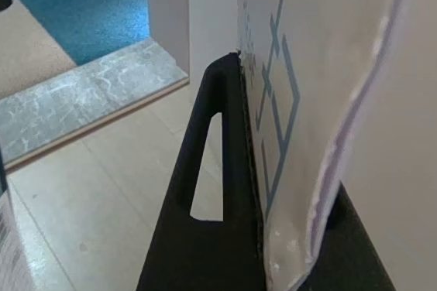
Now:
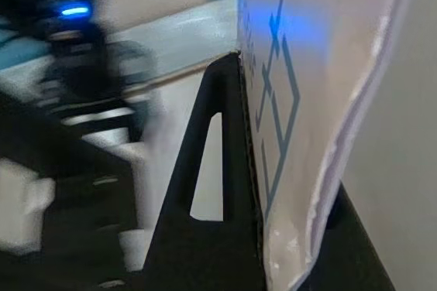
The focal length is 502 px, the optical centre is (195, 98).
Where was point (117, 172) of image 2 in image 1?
out of view
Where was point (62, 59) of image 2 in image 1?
out of view
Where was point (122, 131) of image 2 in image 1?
out of view
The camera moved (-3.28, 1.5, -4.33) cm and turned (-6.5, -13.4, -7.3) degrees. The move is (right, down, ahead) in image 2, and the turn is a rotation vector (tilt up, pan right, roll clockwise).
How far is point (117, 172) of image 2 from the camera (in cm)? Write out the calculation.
In image 1: out of view, so can't triangulate
Depth by eye ≈ 27.6 cm
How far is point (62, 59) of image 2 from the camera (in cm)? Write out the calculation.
In image 1: out of view, so can't triangulate
Depth by eye ≈ 59.0 cm
